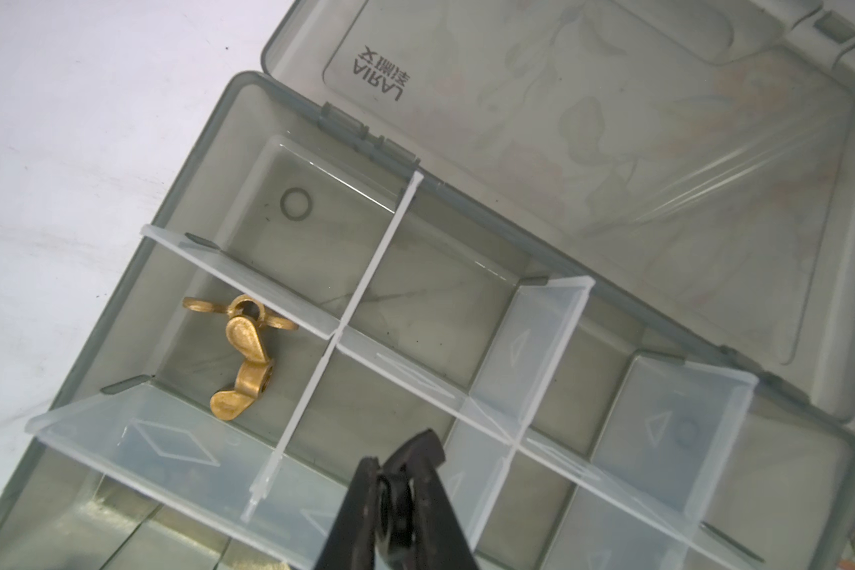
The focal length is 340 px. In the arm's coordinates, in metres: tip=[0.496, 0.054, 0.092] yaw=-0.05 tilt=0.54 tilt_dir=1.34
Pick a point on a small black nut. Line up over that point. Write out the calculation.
Small black nut: at (393, 512)
Where the gripper would land: (396, 481)
Gap right in the image ≈ -0.003 m
Gap up in the image ≈ 0.001 m
Image right, in the arm's axes = (cos(yaw), sin(yaw)) = (cos(-0.05), sin(-0.05)) = (0.999, -0.050)
Image up, in the arm's axes = (-sin(yaw), cos(yaw)) = (0.050, 0.999)
Move = gap right × image right + gap up × image up = -0.003 × (0.999, -0.050) + 0.001 × (0.050, 0.999) = (-0.003, 0.001) m
Goal = tip + move = (0.496, 0.054) + (-0.003, 0.001) = (0.493, 0.055) m
Distance to move = √((-0.003)² + 0.001²) = 0.003 m
Lined up to begin with (within 0.02 m)? 0.003 < 0.02, so yes
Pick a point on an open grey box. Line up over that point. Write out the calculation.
Open grey box: at (173, 207)
Where the gripper would land: (396, 481)
Gap right in the image ≈ -0.079 m
Gap up in the image ≈ 0.079 m
Image right, in the arm's axes = (cos(yaw), sin(yaw)) = (cos(-0.05), sin(-0.05)) = (0.999, -0.050)
Image up, in the arm's axes = (-sin(yaw), cos(yaw)) = (0.050, 0.999)
Move = gap right × image right + gap up × image up = -0.079 × (0.999, -0.050) + 0.079 × (0.050, 0.999) = (-0.075, 0.083) m
Goal = tip + move = (0.496, 0.054) + (-0.075, 0.083) = (0.421, 0.137) m
Distance to move = √((-0.075)² + 0.083²) = 0.112 m
Lined up to begin with (within 0.02 m)? 0.112 ≥ 0.02, so no
